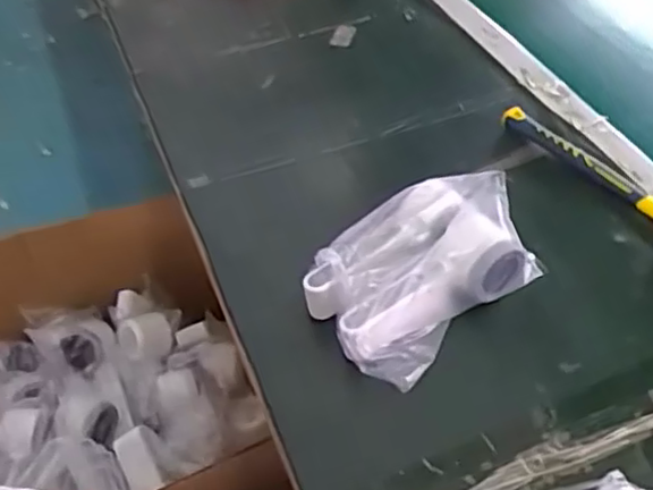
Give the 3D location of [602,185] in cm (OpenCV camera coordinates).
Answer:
(26.5, -5.7, 71.9)

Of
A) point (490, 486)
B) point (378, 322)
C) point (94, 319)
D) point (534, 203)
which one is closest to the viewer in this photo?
point (490, 486)

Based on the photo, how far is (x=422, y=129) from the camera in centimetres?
82.3

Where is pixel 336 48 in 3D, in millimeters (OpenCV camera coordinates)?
(12, -247, 956)

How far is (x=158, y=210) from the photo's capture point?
96.2 centimetres

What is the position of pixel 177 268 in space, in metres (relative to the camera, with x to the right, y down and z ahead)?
(-0.190, 0.030, 0.983)

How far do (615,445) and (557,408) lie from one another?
49mm

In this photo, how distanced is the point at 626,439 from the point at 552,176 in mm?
298

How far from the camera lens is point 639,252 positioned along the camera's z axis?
66.5 cm

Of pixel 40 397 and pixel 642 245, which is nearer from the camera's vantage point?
pixel 642 245

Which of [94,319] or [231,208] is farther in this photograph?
[94,319]

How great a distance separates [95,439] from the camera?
89.3cm

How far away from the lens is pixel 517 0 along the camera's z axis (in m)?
1.696

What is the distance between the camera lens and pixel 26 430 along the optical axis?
2.902 feet

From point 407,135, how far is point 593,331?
31.0 centimetres

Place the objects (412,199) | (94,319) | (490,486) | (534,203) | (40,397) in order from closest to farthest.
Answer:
(490,486) < (412,199) < (534,203) < (40,397) < (94,319)

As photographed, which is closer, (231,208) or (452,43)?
(231,208)

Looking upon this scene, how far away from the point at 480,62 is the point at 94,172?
1334 millimetres

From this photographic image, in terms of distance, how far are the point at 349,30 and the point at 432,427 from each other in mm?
569

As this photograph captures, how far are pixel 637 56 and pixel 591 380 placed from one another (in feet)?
4.113

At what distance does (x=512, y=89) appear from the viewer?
33.40 inches

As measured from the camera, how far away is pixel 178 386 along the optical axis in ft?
3.079

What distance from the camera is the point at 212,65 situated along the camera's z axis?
3.130 feet
